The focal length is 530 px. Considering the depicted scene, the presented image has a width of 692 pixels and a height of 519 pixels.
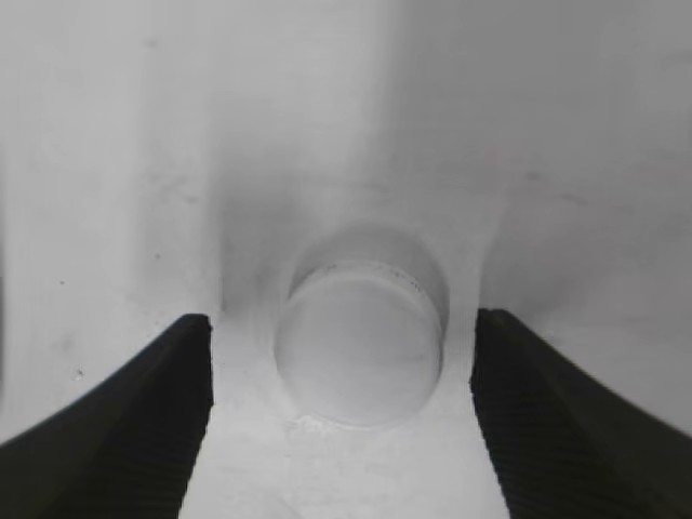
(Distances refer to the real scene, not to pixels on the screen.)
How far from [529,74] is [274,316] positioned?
82 mm

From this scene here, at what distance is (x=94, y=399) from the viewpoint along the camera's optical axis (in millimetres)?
83

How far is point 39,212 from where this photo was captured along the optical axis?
137 millimetres

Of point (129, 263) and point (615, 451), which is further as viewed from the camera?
point (129, 263)

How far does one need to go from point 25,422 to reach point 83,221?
2.63 inches

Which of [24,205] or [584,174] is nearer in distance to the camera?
[584,174]

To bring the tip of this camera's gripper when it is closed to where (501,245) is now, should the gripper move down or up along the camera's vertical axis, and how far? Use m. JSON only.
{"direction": "up", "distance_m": 0.024}

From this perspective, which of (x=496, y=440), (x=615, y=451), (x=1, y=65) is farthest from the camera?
(x=1, y=65)

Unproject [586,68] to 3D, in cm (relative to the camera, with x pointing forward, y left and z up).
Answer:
(11.0, -4.9, 3.5)

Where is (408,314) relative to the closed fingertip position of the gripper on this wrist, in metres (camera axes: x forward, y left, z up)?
(0.001, -0.015, 0.008)

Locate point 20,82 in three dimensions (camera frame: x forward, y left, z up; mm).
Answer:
(129, 79, 38)

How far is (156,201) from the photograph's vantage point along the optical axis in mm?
132

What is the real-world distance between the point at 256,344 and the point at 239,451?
0.109ft

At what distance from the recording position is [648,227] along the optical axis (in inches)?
4.57

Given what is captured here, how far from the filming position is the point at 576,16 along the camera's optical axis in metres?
0.11

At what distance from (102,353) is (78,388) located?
14 mm

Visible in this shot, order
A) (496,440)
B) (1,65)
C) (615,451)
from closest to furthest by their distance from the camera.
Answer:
(615,451), (496,440), (1,65)

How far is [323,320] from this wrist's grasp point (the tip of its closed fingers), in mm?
8

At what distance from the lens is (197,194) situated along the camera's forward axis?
0.13 m

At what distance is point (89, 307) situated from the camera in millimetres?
142

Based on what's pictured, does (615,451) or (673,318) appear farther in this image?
(673,318)

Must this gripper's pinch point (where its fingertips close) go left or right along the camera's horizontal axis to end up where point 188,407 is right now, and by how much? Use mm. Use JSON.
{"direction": "left", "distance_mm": 30}

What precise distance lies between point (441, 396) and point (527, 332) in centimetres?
3.8

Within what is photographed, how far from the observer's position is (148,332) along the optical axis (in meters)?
0.14

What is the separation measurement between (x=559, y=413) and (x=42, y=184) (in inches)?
5.04

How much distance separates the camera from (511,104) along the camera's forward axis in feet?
0.37

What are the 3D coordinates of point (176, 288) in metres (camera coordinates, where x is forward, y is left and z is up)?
(0.137, 0.044, -0.012)
